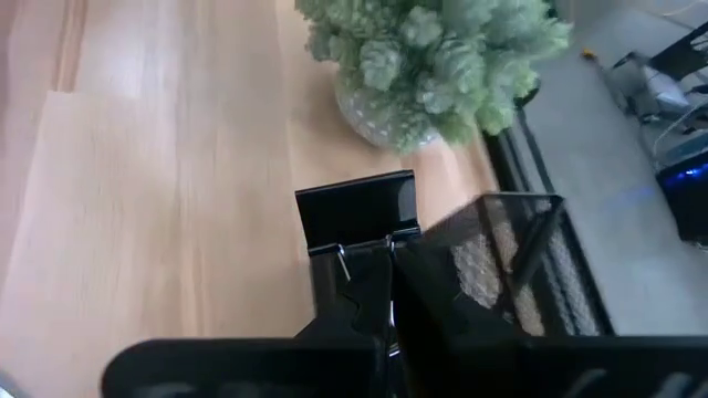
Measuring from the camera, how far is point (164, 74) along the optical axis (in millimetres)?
225

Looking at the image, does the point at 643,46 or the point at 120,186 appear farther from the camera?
the point at 643,46

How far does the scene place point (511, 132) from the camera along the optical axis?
324mm

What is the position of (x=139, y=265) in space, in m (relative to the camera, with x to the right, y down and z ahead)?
(-0.110, 0.033, 0.178)

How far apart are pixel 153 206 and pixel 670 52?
10.513 feet

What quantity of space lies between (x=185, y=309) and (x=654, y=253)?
2.394 m

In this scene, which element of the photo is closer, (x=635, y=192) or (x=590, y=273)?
(x=590, y=273)

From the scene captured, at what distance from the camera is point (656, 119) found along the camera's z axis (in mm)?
2358

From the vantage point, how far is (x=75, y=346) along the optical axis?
0.156 meters

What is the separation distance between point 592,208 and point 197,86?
2.051 meters

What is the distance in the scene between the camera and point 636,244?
1.861 metres

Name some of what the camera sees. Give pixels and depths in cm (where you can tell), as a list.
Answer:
- plant [437, 61]: 17.7 cm
- mesh organizer [517, 265]
- black binder clip [357, 212]: 11.2 cm

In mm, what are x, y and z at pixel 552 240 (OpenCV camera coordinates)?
(94, 20, 175)

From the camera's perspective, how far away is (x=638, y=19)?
309.0 cm

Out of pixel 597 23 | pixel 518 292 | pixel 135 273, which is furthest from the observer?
pixel 597 23

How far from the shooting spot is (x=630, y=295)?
5.536 feet

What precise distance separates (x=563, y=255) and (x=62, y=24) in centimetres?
30.7

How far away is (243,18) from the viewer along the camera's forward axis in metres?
0.270
